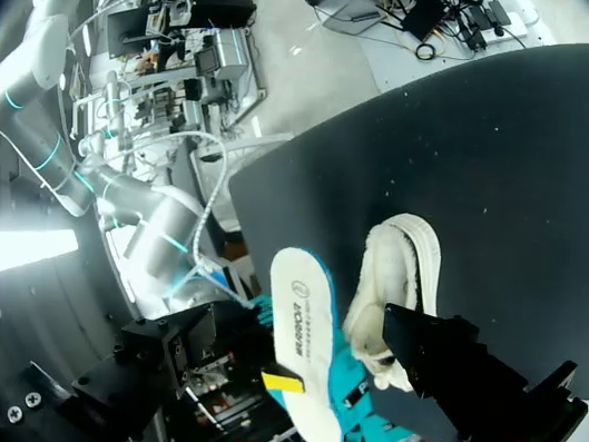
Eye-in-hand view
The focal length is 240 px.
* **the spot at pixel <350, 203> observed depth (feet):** 1.0
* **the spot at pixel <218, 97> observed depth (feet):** 6.5
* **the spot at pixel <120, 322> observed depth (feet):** 14.6
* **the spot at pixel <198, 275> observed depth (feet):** 1.2
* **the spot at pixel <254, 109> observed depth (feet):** 6.1
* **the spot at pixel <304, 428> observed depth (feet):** 0.6
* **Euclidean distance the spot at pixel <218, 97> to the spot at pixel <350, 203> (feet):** 7.2
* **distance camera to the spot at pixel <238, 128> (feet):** 7.2
